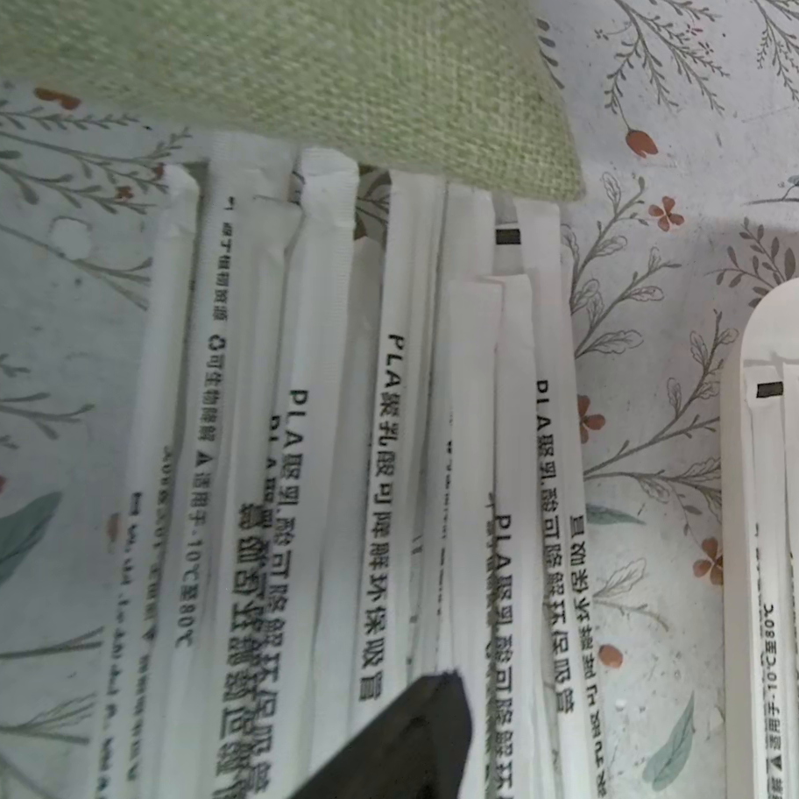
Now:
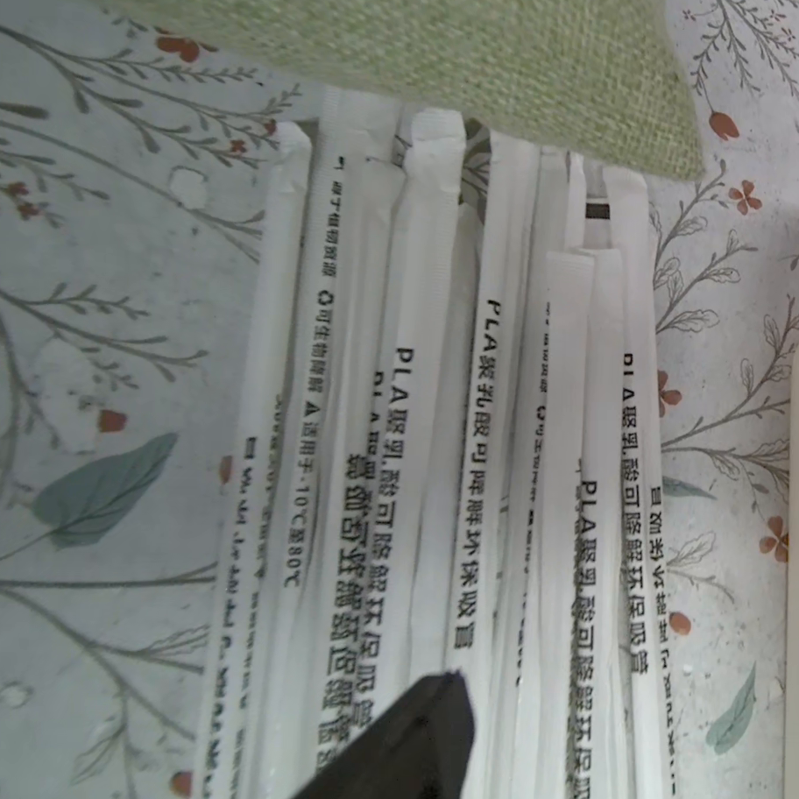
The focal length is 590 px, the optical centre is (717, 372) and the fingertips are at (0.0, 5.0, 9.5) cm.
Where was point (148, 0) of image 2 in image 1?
out of view
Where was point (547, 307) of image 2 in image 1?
[452, 338]
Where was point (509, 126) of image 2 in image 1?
[371, 157]
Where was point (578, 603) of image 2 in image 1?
[494, 643]
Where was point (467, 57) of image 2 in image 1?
[309, 89]
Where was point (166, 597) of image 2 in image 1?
[49, 666]
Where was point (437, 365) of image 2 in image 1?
[335, 405]
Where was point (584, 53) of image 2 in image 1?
[432, 78]
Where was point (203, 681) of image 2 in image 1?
[89, 754]
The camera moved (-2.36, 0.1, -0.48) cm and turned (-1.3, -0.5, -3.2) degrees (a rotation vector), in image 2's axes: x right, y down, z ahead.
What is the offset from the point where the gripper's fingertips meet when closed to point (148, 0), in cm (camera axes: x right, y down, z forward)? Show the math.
Match in image 1: out of view, so can't triangulate
Estimated depth: about 10.6 cm
Right of the camera: about -10.3 cm
Down from the camera: about -6.3 cm
From the fingertips = (right, down, depth) - fingertips = (-10.3, -6.3, 10.6) - (0.0, 5.0, 9.5) = (-10.3, -11.3, 1.1) cm
Between the fingers? no
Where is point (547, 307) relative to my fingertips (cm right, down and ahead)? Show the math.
Match in image 1: (452, 338)
Lens distortion: small
With the camera's turn undone = (452, 338) rotated by (1.3, 0.5, 3.2) degrees = (460, 310)
Parallax in x = 460 - 547 = -87 px
Pixels from centre = 460 - 717 = -257 px
Depth = (focal length * move right - pixels from centre * move ahead) / parallax = (590 * (-2.36) - (-257) * (-0.48)) / (-87) = (-1392.4 - 123.36) / (-87) = -1515.76 / (-87) = 17.4 cm
Right of the camera = (x - centre x) * depth / focal length = (547 - 717) * 17.4 / 590 = -5.0 cm
Down from the camera = (y - centre y) * depth / focal length = (307 - 372) * 17.4 / 590 = -1.9 cm
From the fingertips = (right, down, depth) - fingertips = (-5.0, -1.9, 17.4) - (0.0, 5.0, 9.5) = (-5.0, -6.9, 7.9) cm
Between the fingers? no
